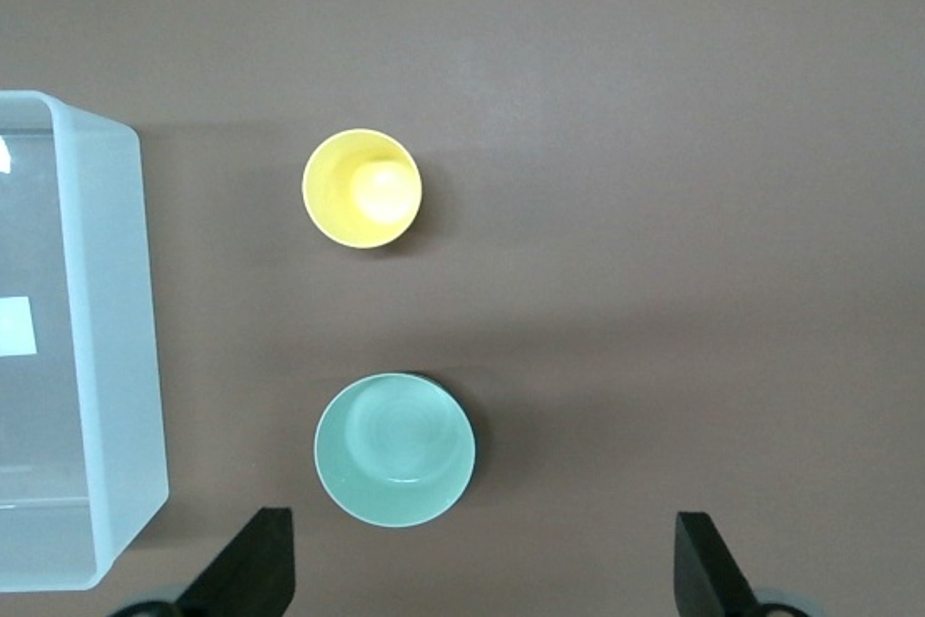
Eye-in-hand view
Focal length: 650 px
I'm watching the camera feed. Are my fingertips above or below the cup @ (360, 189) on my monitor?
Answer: Below
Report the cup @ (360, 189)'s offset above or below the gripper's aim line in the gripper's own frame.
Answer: Up 100 millimeters
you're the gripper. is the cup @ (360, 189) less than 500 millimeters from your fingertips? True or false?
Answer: True
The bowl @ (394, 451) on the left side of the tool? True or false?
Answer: True
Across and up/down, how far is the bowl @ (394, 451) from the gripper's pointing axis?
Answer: Left 98 millimeters and down 108 millimeters
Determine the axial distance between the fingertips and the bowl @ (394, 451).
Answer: 345 millimeters
